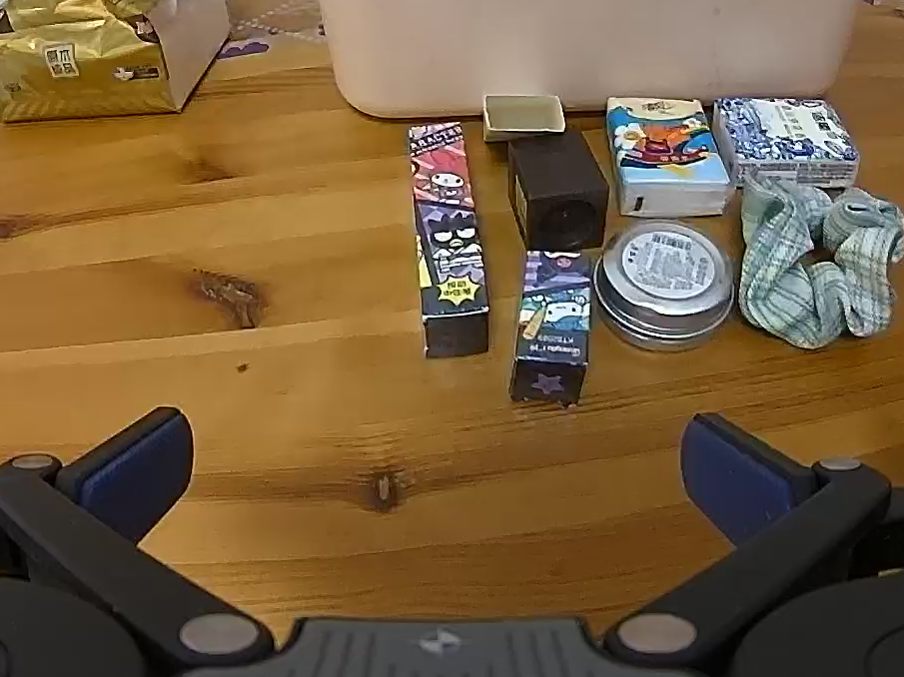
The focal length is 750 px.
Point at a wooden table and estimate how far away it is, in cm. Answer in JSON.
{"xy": [89, 236], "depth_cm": 32.8}
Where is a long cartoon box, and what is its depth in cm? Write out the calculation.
Position in the image: (449, 236)
Endpoints: (417, 242), (481, 237)
Apparent span = √((481 - 417)² + (242 - 237)²) = 64 px
Real span ≈ 2.4 cm
Distance = focal length · real span / apparent span = 750 · 2.4 / 64 = 28.1 cm
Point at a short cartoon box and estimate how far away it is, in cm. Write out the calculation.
Position in the image: (550, 326)
Endpoints: (516, 324), (589, 330)
Apparent span = √((589 - 516)² + (330 - 324)²) = 73 px
Real span ≈ 2.4 cm
Distance = focal length · real span / apparent span = 750 · 2.4 / 73 = 24.7 cm
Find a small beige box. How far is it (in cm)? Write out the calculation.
Position in the image: (522, 116)
Endpoints: (483, 119), (564, 119)
Apparent span = 564 - 483 = 81 px
Real span ≈ 3.3 cm
Distance = focal length · real span / apparent span = 750 · 3.3 / 81 = 30.6 cm
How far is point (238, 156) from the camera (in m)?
0.365
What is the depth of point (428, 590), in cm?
20.4
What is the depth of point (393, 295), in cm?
29.1
